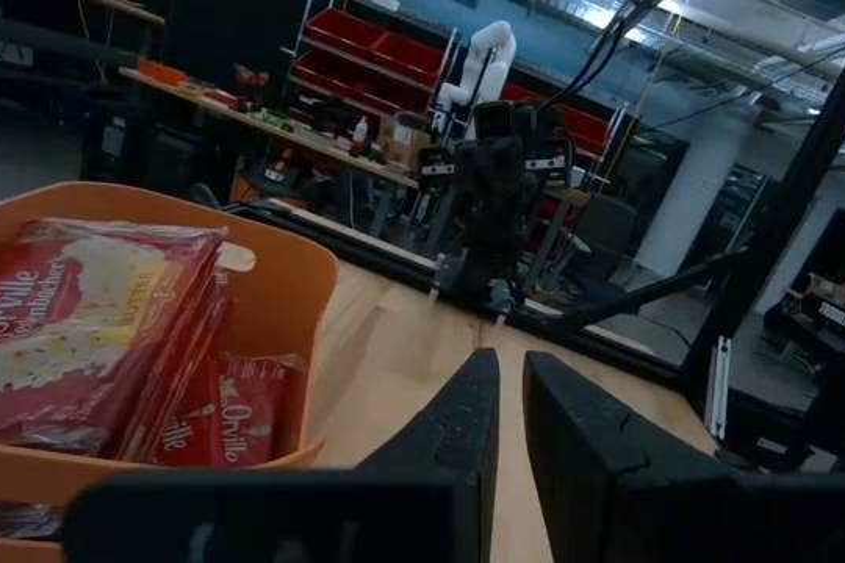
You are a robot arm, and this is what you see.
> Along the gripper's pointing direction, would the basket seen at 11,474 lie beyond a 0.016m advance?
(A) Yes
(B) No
A
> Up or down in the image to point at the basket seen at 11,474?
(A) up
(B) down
B
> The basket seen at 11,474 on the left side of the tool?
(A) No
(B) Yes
B
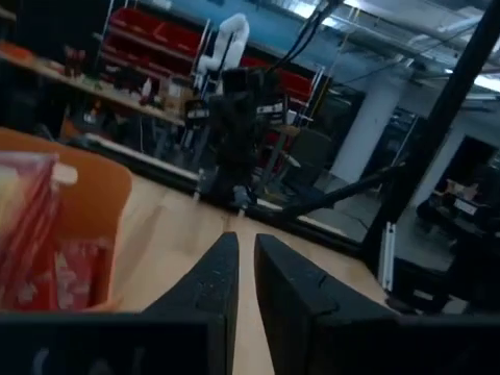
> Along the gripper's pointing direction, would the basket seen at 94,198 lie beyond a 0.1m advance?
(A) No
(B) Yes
B
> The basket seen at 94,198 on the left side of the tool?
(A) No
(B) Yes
B
